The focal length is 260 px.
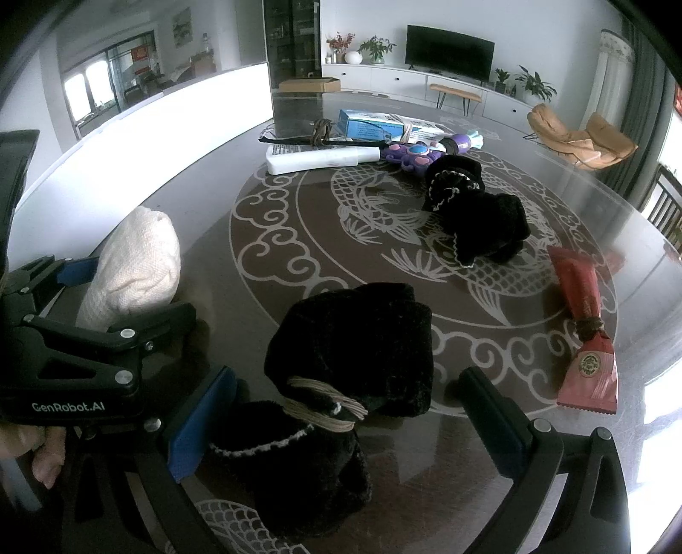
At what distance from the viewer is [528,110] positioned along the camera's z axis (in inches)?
61.63

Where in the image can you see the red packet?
[584,324]

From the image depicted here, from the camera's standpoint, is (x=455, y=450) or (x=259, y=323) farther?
(x=259, y=323)

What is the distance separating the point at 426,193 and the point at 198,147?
27.9cm

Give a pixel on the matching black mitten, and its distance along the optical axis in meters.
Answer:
[473, 213], 0.155 meters

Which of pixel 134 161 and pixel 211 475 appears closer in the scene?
pixel 211 475

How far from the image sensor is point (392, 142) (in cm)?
24.2

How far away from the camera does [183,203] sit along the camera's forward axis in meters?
0.215

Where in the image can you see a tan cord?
(321, 417)

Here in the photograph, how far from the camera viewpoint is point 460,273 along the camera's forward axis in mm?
157

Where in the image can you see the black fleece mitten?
[341, 384]

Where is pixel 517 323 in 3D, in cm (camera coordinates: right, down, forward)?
(10.6, 1.9, 13.4)

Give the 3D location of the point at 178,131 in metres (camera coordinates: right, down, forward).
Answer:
(-0.192, -0.188, 0.219)

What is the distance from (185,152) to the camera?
24.7 centimetres

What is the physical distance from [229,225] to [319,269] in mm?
90

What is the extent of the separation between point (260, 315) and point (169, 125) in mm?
259

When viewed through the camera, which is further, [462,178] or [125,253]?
[462,178]

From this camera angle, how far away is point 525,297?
5.73 inches

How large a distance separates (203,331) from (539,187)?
14.72 inches

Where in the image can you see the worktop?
(299, 264)

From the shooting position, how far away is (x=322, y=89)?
80.95 inches

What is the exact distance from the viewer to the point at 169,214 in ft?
0.669
